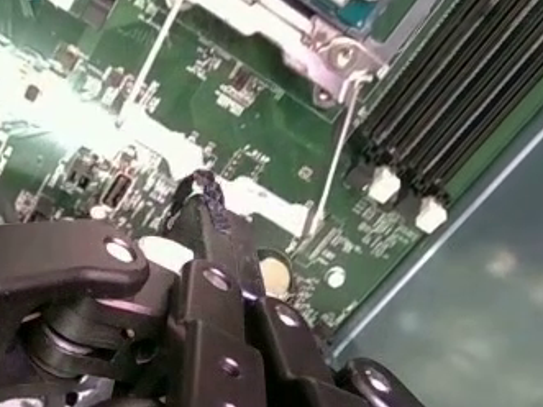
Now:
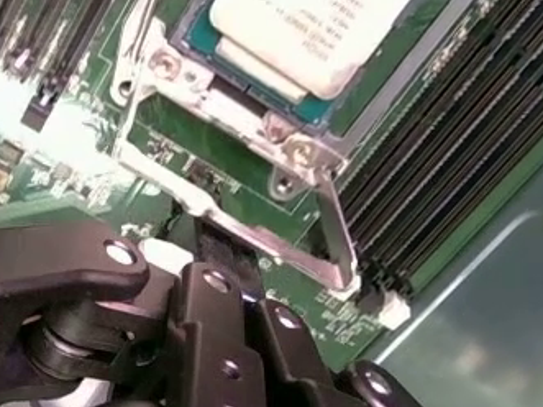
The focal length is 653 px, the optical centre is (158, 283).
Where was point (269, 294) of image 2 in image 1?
[308, 205]
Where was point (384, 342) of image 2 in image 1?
[418, 253]
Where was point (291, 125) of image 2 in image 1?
[335, 29]
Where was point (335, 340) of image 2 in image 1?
[370, 253]
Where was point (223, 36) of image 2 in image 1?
out of view
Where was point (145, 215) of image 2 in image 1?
[191, 123]
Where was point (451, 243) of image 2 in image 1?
[485, 151]
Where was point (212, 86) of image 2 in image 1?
out of view
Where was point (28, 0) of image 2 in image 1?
out of view
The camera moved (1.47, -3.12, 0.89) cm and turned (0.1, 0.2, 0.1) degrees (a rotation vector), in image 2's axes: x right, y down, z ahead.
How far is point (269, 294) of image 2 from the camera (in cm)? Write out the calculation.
Match in image 1: (308, 205)
Lens distortion: small
Without the rotation = (308, 205) rotated by (-0.1, -0.2, -0.1) degrees = (305, 206)
Disparity in y = 206 - 294 = -88 px
Pixels from centre = 206 - 283 = -77 px
Depth = (focal length × move down - pixels from centre × move ahead) / disparity = (653 × (-3.12) - (-77) × 0.89) / (-88) = (-2037.36 - (-68.53)) / (-88) = -1968.83 / (-88) = 22.4 cm
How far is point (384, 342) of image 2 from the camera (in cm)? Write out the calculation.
Match in image 1: (418, 253)
Lens distortion: small
Without the rotation = (418, 253) rotated by (-0.1, -0.2, -0.1) degrees = (415, 254)
Disparity in y = 254 - 342 = -88 px
Pixels from centre = 254 - 283 = -29 px
Depth = (focal length × move down - pixels from centre × move ahead) / disparity = (653 × (-3.12) - (-29) × 0.89) / (-88) = (-2037.36 - (-25.81)) / (-88) = -2011.55 / (-88) = 22.9 cm
